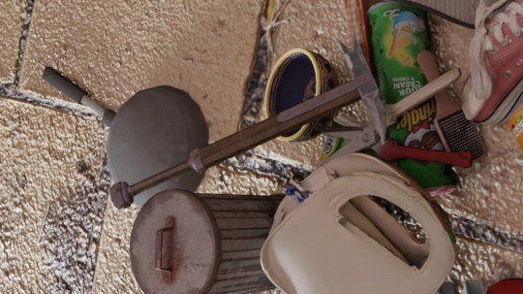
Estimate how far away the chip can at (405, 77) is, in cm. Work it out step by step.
Opposite edges: (394, 2), (431, 194)
Real span parallel to the image plane ≈ 22.1 cm
Apparent span = sqrt((431 - 394)^2 + (194 - 2)^2) = 196 px
Focal length ≈ 890 px
Distance from the camera = focal length * real span / apparent span = 890 * 22.1 / 196 = 100.4 cm
